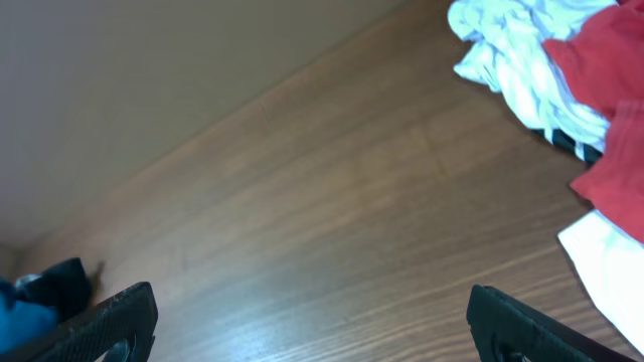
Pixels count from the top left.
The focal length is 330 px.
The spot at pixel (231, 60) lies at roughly 25 inches from the camera.
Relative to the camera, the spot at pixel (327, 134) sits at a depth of 21 inches.
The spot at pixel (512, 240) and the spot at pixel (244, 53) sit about 21 inches from each other.
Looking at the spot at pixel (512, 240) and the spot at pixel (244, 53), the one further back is the spot at pixel (244, 53).
